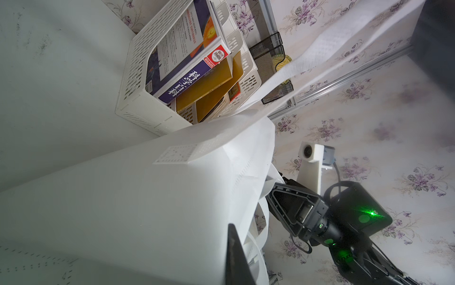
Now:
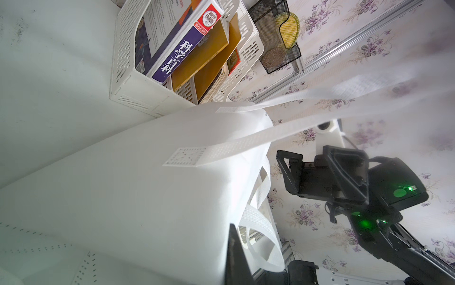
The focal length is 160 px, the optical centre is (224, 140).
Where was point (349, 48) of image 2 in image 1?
[336, 90]
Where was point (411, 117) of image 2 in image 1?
[390, 156]
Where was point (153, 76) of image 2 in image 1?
[159, 97]
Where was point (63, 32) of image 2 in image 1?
[81, 50]
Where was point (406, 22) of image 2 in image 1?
[383, 74]
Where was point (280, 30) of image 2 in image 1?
[276, 68]
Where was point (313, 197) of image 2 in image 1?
moved
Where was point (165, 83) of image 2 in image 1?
[169, 104]
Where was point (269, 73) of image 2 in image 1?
[264, 103]
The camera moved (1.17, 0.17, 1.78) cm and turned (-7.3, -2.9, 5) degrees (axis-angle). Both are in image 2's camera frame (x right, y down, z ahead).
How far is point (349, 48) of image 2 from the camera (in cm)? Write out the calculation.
Same point in image 1: (336, 90)
Lens distortion: small, but non-square pixels can throw off triangulation
Estimated depth ≈ 80.2 cm
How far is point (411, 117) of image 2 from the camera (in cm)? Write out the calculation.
Same point in image 1: (390, 156)
Lens distortion: small
Corrected for the turn = (390, 156) rotated by (7.3, 2.9, -5) degrees = (408, 120)
Parallax in x = 408 - 411 = -3 px, too small to triangulate
Estimated depth ≈ 66.3 cm
